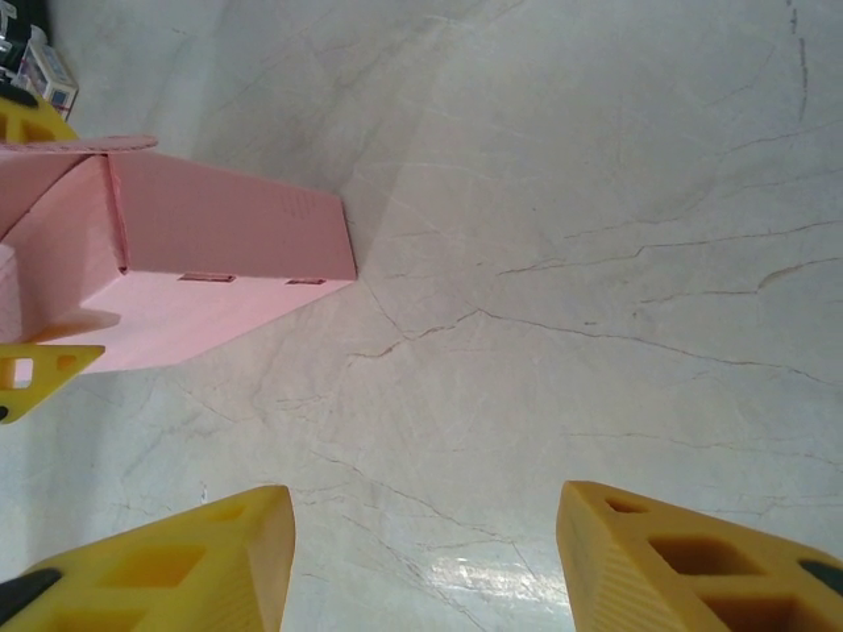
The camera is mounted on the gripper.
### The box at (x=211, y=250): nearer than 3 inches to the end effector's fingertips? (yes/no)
No.

